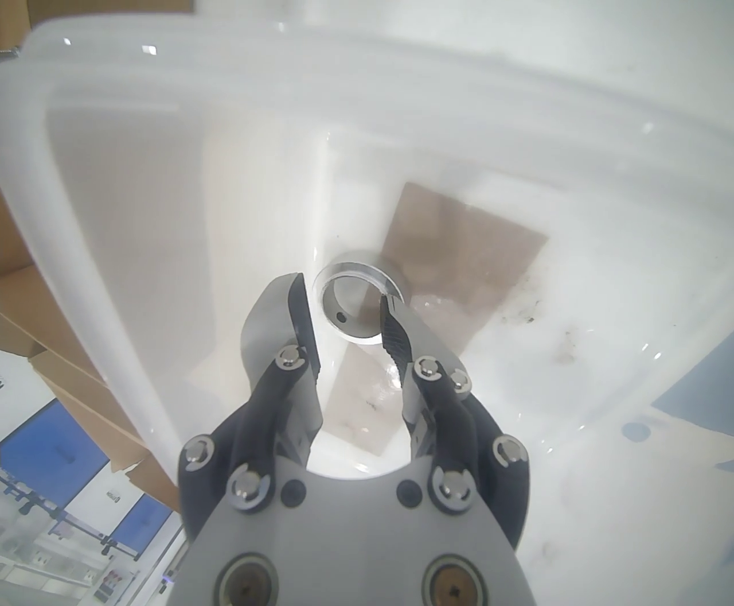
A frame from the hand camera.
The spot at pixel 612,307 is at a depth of 4.4 in.
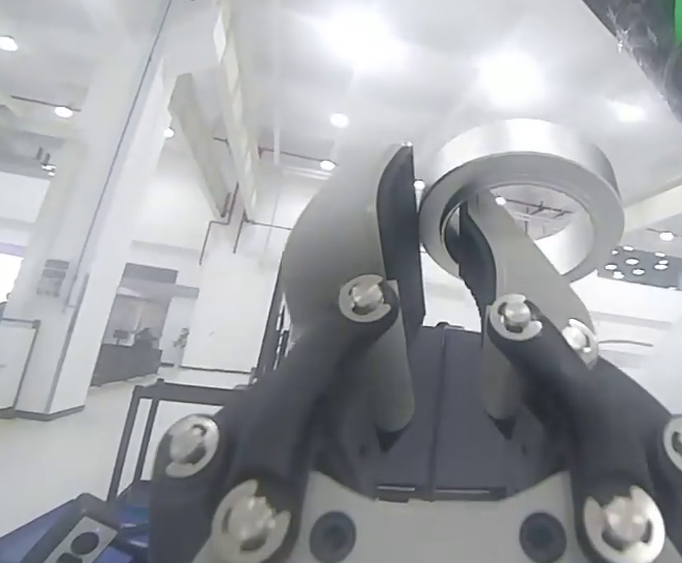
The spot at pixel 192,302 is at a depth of 303.7 in.
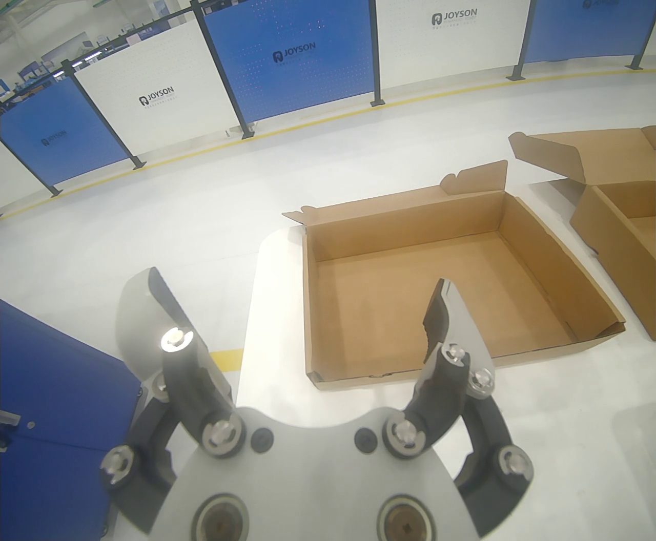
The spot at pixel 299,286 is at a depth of 16.0 in.
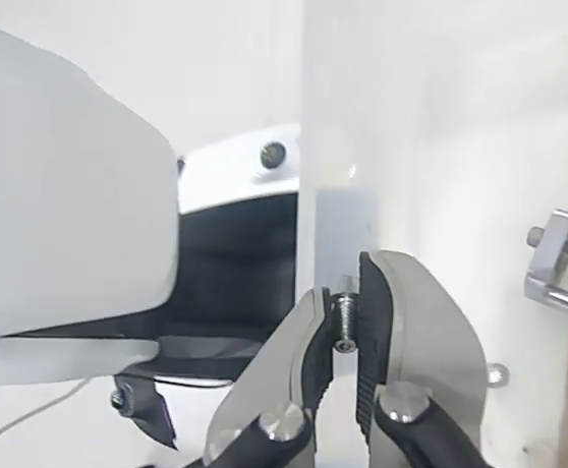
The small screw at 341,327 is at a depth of 4.7 in.
